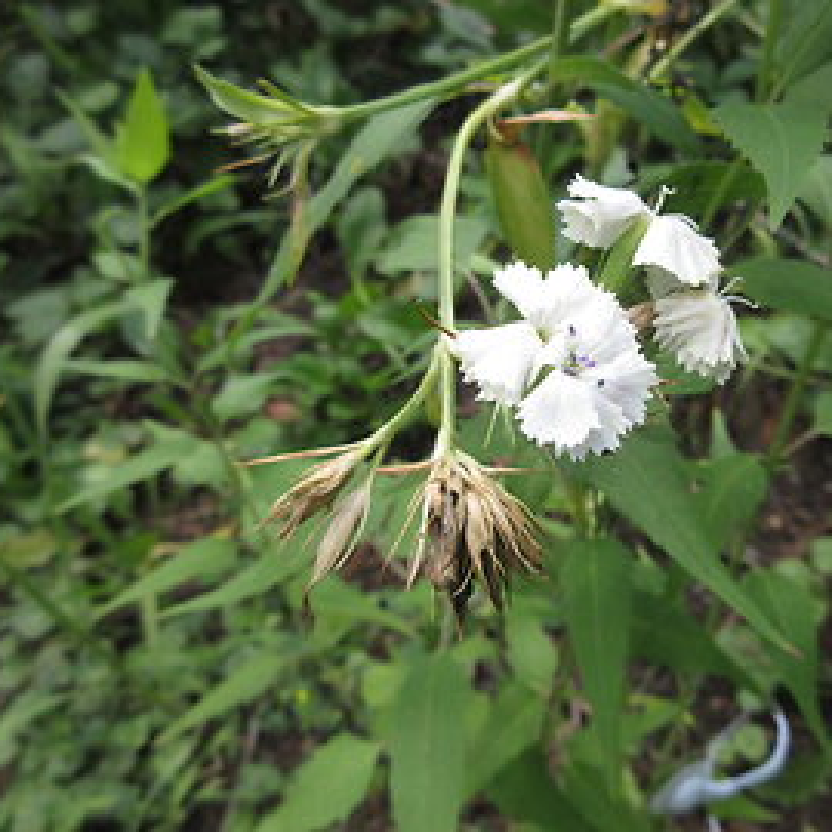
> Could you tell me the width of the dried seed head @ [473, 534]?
approximately 20 mm
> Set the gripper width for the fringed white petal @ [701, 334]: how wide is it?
approximately 11 mm
